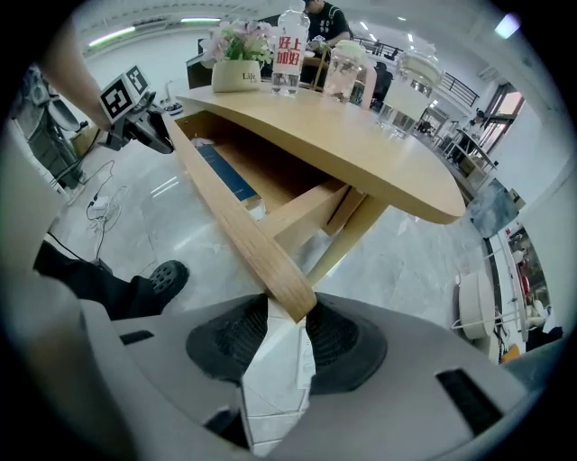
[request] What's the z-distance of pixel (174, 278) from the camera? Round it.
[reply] 35 cm
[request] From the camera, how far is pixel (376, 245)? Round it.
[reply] 60 cm
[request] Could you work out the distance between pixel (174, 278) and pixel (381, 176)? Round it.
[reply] 55 cm
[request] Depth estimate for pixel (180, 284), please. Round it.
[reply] 37 cm
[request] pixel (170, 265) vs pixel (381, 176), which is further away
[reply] pixel (170, 265)
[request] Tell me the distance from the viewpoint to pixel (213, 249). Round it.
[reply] 48 cm
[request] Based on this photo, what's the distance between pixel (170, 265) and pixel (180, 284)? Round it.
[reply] 8 cm
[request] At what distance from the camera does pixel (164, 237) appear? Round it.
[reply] 47 cm
